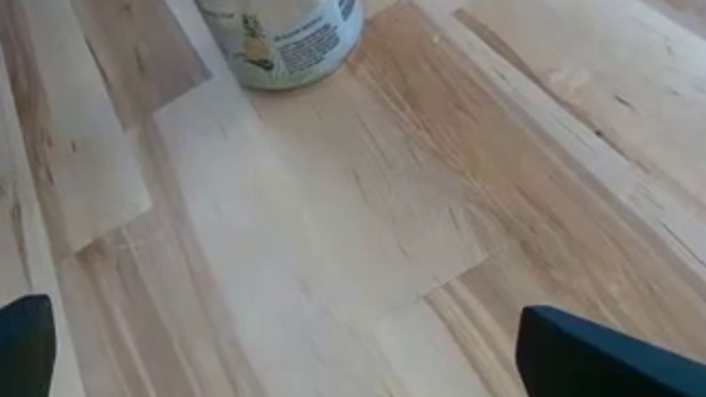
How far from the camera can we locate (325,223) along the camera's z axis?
226 millimetres

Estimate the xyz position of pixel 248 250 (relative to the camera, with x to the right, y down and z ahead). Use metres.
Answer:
(-0.035, 0.017, 0.227)

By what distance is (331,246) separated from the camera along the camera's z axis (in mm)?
220

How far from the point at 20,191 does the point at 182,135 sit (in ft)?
0.249

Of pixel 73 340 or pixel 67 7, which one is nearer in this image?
pixel 73 340

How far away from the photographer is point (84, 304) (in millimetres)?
229

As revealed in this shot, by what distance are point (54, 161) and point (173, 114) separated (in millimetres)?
57

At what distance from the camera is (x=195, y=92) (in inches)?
11.17

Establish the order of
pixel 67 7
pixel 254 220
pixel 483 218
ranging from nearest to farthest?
pixel 483 218 < pixel 254 220 < pixel 67 7

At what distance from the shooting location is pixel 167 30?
0.316 metres

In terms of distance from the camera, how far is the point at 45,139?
29.1 cm

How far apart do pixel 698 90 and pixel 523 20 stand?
6.3 cm

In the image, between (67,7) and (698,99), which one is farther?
(67,7)

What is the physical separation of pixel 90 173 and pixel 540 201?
0.558 feet

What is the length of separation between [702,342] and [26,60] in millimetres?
312

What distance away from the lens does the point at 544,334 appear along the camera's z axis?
0.108 meters

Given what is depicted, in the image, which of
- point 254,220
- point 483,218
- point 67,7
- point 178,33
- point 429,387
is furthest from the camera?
point 67,7

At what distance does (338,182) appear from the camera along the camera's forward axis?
0.770 feet

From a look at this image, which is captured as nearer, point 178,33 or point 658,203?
point 658,203

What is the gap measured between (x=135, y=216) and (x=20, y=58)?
0.151 metres

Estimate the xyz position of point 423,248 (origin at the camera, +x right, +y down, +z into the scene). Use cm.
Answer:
(2.0, 1.5, 21.2)

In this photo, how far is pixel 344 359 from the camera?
0.641 feet

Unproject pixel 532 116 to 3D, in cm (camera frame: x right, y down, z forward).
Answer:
(5.5, -2.6, 23.2)
